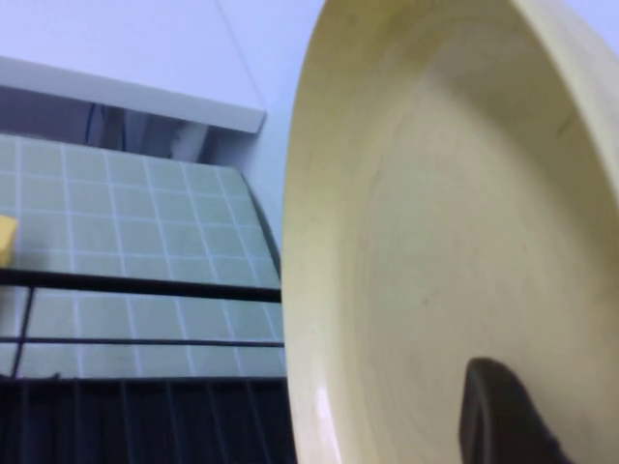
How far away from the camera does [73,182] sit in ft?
1.517

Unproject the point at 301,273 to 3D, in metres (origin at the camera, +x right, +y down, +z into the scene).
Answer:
(0.000, 0.012, 0.211)

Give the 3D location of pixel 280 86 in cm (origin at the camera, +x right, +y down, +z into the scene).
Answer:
(-2.3, -16.9, 64.3)

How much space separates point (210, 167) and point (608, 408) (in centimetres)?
47.8

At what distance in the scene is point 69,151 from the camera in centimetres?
48.5

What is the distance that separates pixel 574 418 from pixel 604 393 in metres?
0.013

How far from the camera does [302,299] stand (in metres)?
0.211

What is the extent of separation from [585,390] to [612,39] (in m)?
0.255

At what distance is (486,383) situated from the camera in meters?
0.102

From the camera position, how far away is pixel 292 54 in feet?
2.048

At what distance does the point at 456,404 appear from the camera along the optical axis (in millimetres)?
155

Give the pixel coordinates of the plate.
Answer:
(435, 222)

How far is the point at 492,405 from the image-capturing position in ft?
0.308

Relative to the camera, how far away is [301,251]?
210mm
